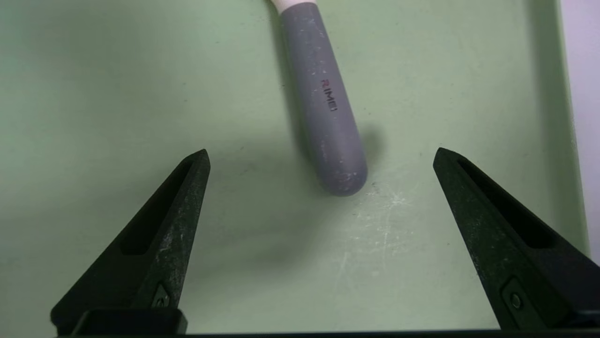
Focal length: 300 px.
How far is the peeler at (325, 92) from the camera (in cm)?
12.9
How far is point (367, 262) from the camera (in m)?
0.158
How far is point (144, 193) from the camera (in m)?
0.140
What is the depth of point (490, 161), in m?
0.163
